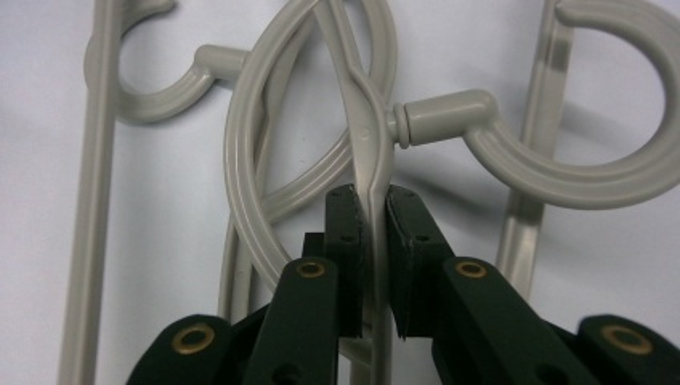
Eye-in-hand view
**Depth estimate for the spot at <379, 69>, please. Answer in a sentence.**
The spot at <379, 69> has a depth from the camera of 13.1 centimeters.

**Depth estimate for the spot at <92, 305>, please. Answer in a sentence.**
The spot at <92, 305> has a depth from the camera of 11.1 centimeters.

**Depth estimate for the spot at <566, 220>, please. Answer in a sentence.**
The spot at <566, 220> has a depth from the camera of 12.4 centimeters.

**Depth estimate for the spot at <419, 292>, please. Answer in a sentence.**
The spot at <419, 292> has a depth from the camera of 7.2 centimeters.

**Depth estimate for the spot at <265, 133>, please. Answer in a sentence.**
The spot at <265, 133> has a depth from the camera of 13.1 centimeters.

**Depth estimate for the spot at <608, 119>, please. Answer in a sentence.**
The spot at <608, 119> has a depth from the camera of 13.2 centimeters.

